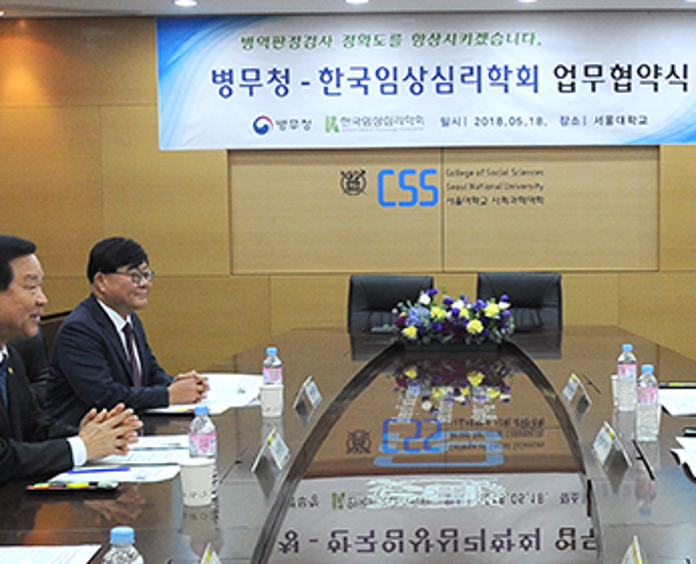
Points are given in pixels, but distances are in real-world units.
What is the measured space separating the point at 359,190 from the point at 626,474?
5.29 m

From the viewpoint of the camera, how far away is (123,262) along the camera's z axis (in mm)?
4204

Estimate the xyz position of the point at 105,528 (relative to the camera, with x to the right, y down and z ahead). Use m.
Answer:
(-0.51, 0.52, 2.44)

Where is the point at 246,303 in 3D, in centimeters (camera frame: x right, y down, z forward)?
(-70, 15, 804)

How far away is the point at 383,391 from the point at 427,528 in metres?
1.83

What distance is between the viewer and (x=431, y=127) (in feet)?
25.8

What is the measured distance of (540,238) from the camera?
7.86 m

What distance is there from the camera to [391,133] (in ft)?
25.9

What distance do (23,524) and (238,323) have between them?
219 inches

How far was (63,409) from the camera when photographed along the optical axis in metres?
4.23

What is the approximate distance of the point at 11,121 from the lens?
26.6 feet

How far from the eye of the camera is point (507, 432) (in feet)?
11.5

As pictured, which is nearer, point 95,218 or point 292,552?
point 292,552

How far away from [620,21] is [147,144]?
3.33 meters

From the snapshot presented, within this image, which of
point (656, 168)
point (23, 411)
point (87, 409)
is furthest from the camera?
point (656, 168)

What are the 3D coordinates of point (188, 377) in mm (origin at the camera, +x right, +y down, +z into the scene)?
(-574, 347, 4183)

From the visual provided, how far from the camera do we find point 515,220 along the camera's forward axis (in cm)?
787

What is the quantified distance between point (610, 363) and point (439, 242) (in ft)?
10.3

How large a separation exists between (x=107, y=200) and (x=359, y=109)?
1.85 metres

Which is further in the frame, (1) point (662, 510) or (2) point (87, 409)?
(2) point (87, 409)

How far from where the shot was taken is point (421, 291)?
648cm

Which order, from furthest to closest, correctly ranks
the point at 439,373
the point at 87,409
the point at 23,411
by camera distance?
the point at 439,373, the point at 87,409, the point at 23,411

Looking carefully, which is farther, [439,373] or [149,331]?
[149,331]
